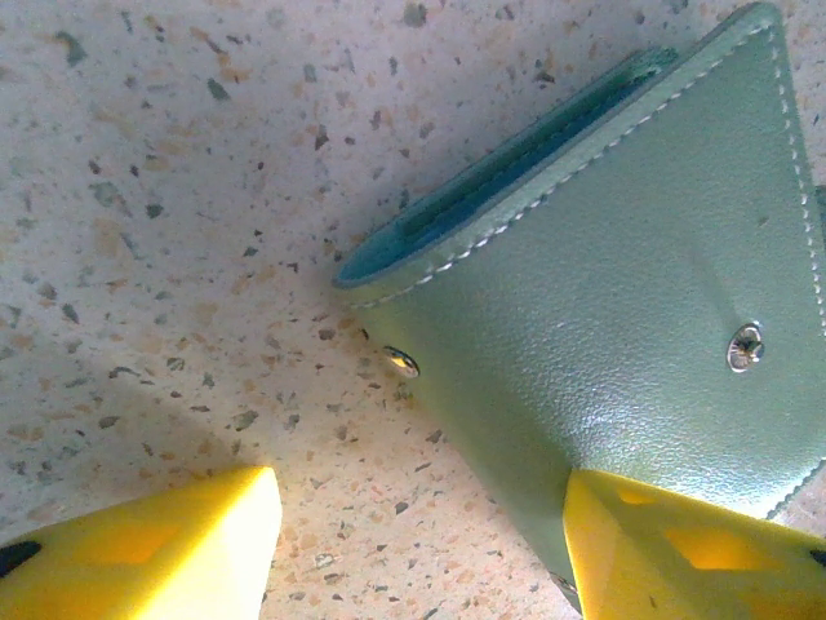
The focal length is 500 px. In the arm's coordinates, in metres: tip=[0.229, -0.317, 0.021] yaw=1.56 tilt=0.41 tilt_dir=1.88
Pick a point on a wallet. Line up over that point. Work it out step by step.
Wallet: pixel (600, 302)
Where the gripper would land: (401, 463)
Error right in the picture ≈ 0.026 m
Error up in the picture ≈ 0.038 m
Picture right, in the arm's axes = (cos(yaw), sin(yaw)) = (cos(1.56), sin(1.56)) = (0.011, 1.000)
Picture up, in the arm's axes = (-sin(yaw), cos(yaw)) = (-1.000, 0.011)
Move = error right × picture right + error up × picture up = 0.026 × (0.011, 1.000) + 0.038 × (-1.000, 0.011) = (-0.038, 0.026) m
Target = tip + move = (0.229, -0.317) + (-0.038, 0.026) = (0.191, -0.291) m
Length of the move = √((-0.038)² + 0.026²) = 0.046 m
Already lined up (within 0.02 m)? 0.046 ≥ 0.02, so no
